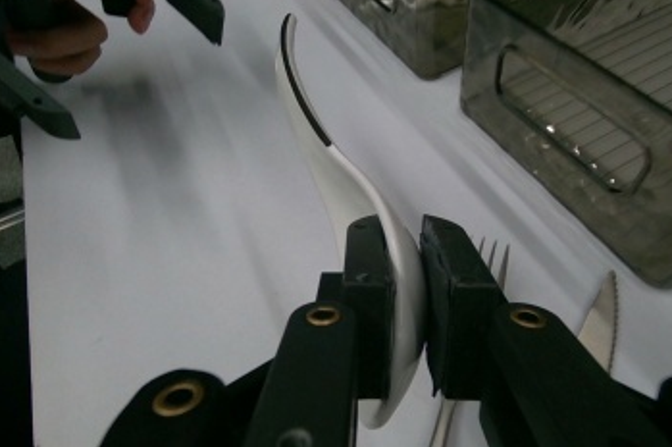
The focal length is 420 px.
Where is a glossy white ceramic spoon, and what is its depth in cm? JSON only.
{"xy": [349, 193], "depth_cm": 10.0}
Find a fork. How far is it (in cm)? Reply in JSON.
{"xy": [449, 417], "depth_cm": 16.2}
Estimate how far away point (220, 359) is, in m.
0.189
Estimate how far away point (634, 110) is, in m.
0.145
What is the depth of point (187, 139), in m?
0.275
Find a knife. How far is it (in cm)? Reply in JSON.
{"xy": [599, 328], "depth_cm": 17.1}
